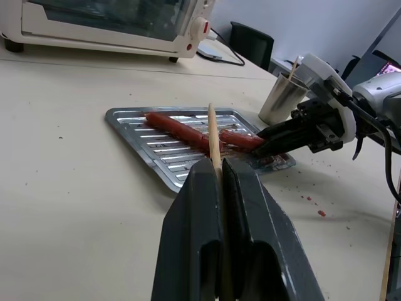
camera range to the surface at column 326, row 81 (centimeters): 26.3
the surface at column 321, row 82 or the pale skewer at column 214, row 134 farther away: surface at column 321, row 82
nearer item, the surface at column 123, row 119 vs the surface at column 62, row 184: surface at column 62, row 184
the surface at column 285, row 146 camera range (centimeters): 31.0
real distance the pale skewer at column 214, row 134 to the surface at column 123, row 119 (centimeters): 15.7
